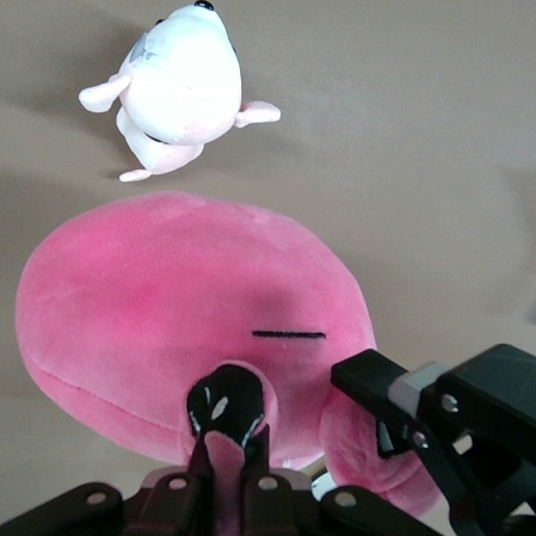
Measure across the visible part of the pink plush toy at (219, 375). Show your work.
Actual span ≈ 13.1 cm
Endpoints: (90, 426), (368, 318)
Span in the image = √((368 − 90)² + (426 − 318)²) = 298 px
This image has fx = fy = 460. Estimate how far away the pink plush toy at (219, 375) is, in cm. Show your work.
Distance from the camera = focal length × actual span / span in the image = 460 × 13.1 / 298 = 20.2 cm
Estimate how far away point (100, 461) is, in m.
0.65
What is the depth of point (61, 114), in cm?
48.4
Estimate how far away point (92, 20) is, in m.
0.46
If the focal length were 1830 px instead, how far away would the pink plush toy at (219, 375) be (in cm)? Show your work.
Distance from the camera = focal length × actual span / span in the image = 1830 × 13.1 / 298 = 80.4 cm
